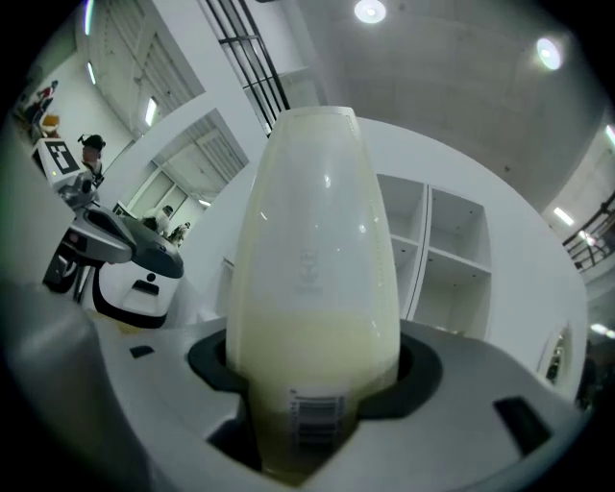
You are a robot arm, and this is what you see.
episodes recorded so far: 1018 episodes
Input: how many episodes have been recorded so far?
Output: 1018 episodes have been recorded so far.
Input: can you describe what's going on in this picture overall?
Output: it's a fisheye view from a gripper with a translucent, pale yellowish bottle held upright between its grey jaws. behind it are white shelves with empty-looking compartments and a curved-looking white wall, with bright ceiling lights above. off to the left there's a white and grey robot-like machine and a few people in the background.
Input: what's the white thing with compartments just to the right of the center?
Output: it's a white shelving unit with open cubbies.
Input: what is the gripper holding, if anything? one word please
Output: bottle
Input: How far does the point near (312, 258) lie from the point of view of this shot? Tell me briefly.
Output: About 6.5 cm from the camera.
